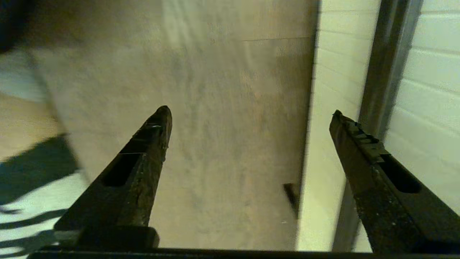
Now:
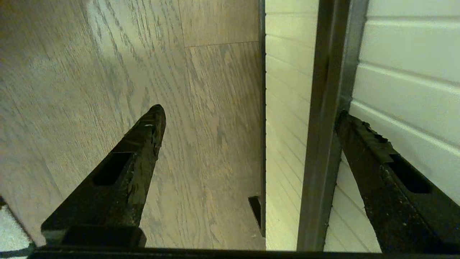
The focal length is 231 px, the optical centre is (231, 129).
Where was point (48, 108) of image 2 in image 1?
[123, 88]
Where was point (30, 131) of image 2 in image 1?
[107, 107]
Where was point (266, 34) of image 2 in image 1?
[318, 30]
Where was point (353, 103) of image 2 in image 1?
[403, 82]
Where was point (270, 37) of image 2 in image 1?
[321, 32]
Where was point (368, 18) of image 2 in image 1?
[421, 12]
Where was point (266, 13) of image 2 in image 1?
[319, 11]
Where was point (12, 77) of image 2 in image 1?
[100, 61]
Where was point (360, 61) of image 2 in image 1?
[412, 48]
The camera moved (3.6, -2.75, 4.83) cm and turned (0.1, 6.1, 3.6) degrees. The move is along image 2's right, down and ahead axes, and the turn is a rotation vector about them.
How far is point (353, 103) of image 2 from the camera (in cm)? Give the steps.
Same point in image 1: (403, 82)
Lens distortion: small
With the camera's turn undone = (403, 82) rotated by (-0.1, -6.1, -3.6) degrees = (364, 76)
Disparity in y = 76 − 103 = -27 px
Pixels from centre = 76 − 129 = -53 px
Depth = (focal length × move down − pixels from centre × move ahead) ÷ disparity = (231 × (-2.75) − (-53) × 4.83) ÷ (-27) = (-635.25 − (-255.99)) ÷ (-27) = -379.26 ÷ (-27) = 14.0 cm
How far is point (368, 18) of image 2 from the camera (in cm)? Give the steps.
Same point in image 1: (421, 12)
Lens distortion: small
With the camera's turn undone = (421, 12) rotated by (-0.1, -6.1, -3.6) degrees = (376, 11)
Disparity in x = 376 − 368 = 8 px, too small to triangulate
Depth by eye ≈ 11.8 cm
